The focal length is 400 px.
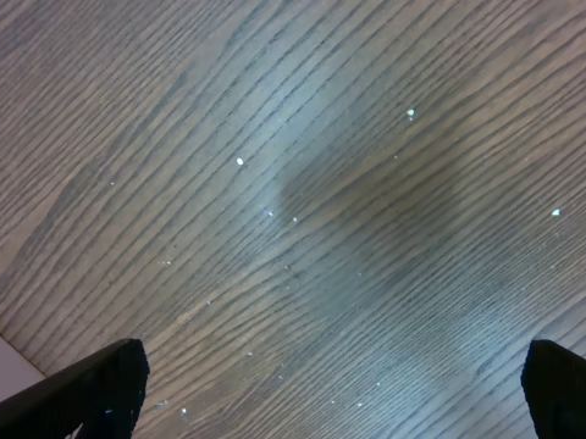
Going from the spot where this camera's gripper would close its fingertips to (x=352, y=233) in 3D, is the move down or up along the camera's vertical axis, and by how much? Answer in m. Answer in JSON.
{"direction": "up", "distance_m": 0.025}

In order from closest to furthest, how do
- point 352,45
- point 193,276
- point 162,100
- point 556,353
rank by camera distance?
1. point 556,353
2. point 352,45
3. point 162,100
4. point 193,276

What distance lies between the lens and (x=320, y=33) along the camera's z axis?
0.25m

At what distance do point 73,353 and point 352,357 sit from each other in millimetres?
206

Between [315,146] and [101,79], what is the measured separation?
0.477 feet

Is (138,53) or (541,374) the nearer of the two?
(541,374)

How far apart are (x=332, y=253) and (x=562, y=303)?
16.5 centimetres

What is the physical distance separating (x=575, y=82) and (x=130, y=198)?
0.30 meters

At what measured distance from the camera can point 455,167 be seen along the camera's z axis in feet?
0.82

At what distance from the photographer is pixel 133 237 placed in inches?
11.23

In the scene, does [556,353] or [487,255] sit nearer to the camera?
[556,353]

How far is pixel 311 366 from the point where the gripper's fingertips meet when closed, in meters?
0.21

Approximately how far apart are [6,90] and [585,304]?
0.42 metres

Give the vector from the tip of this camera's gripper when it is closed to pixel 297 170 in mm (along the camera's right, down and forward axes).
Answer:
(-5, -67, 169)

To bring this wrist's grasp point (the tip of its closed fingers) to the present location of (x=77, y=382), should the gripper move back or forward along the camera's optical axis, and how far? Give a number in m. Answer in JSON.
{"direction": "back", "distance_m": 0.018}

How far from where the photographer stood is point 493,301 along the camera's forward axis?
265 mm

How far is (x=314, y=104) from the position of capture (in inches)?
10.01

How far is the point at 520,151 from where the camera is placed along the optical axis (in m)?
0.24

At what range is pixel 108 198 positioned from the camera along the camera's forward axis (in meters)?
0.28

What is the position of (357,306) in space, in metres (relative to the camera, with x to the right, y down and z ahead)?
(0.045, 0.061, 0.277)

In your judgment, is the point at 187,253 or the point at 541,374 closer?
the point at 541,374

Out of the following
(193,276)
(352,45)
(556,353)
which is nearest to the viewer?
(556,353)

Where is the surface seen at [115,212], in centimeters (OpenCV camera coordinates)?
(-12.1, -0.5, 28.3)

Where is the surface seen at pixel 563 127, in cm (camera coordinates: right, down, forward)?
(17.4, -5.9, 23.9)

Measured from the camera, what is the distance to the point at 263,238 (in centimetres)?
27.5

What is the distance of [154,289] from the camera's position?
0.29 metres

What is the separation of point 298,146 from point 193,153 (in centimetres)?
7.0
